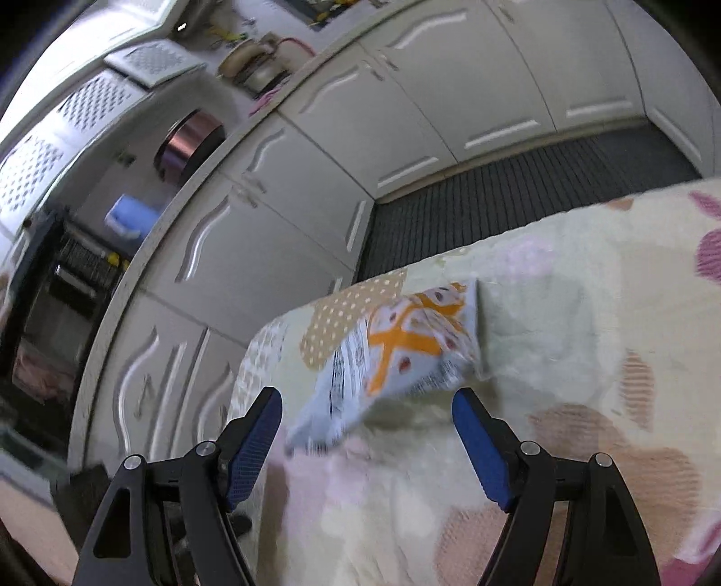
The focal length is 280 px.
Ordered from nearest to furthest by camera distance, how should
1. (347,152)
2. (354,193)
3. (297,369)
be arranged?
(297,369), (347,152), (354,193)

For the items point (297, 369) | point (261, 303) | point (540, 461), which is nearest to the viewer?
point (540, 461)

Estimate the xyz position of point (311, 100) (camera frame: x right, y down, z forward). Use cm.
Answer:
(-19.6, -85.3, 81.8)

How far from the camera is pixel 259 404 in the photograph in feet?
0.33

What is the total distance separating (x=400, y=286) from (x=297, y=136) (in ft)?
3.55

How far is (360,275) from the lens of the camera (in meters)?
1.12

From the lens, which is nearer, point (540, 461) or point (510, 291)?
point (540, 461)

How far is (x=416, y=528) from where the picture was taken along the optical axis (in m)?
0.11

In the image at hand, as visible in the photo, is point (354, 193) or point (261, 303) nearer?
point (261, 303)

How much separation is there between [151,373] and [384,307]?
63.9 centimetres

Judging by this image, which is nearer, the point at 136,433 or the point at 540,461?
the point at 540,461

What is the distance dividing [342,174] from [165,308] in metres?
0.94

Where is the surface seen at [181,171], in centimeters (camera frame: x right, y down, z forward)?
(-67.0, -55.4, 76.3)

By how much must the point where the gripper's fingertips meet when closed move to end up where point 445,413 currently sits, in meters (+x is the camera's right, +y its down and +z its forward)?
(0.043, 0.013, 0.008)

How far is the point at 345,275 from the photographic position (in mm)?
1063

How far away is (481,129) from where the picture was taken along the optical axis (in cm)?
80.5

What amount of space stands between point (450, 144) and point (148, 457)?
141.4 centimetres

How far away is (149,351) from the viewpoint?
1.674 ft

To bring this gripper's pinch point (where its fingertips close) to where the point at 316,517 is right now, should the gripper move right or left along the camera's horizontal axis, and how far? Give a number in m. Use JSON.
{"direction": "left", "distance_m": 0.034}

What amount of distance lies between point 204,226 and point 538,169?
1116 mm

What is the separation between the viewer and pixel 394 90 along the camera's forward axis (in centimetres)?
74.1

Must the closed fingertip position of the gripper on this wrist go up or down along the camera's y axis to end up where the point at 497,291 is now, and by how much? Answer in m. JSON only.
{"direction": "up", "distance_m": 0.053}

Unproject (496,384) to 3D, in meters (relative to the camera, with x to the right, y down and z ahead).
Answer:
(0.067, 0.032, 0.125)

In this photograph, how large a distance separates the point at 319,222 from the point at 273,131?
1.406 ft

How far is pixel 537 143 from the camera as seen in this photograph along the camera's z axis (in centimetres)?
75.7

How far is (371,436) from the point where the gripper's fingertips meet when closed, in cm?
4.9

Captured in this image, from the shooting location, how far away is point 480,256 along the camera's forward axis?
0.17 meters
